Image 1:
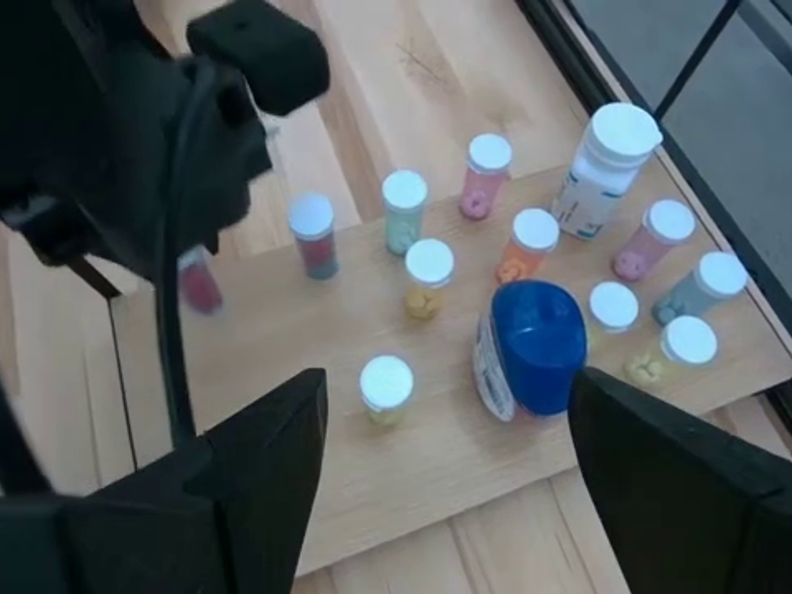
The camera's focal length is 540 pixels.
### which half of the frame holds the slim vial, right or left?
Right.

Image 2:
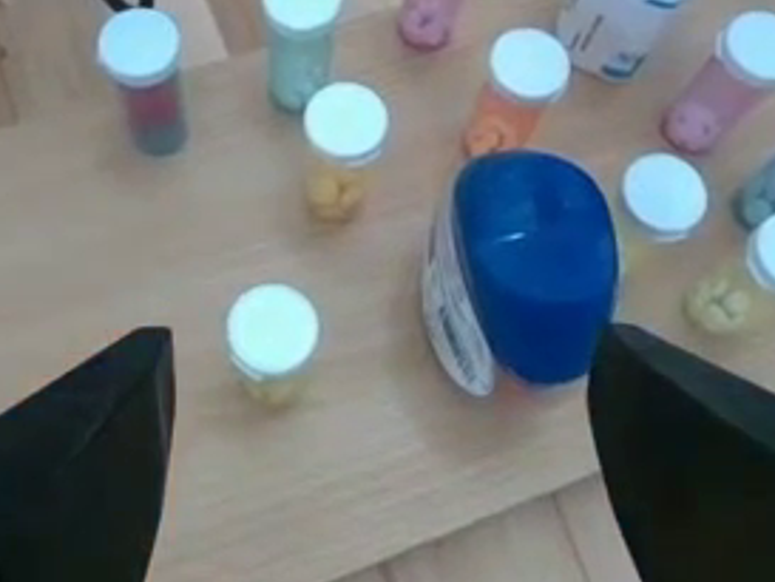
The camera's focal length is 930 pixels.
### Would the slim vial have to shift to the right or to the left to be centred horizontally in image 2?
Right.

